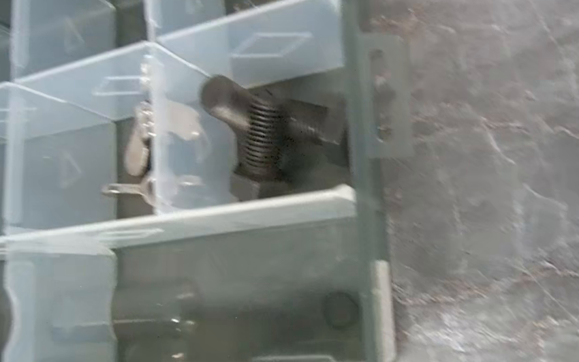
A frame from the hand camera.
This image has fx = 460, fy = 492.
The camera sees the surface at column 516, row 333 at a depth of 164 millimeters.
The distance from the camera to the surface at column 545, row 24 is 179 millimeters.
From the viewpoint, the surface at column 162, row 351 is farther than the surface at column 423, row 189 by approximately 41 millimeters.
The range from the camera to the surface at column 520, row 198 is 172 millimeters.
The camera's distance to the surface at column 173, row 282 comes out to 234 millimeters.
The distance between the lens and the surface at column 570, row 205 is 164 millimeters.
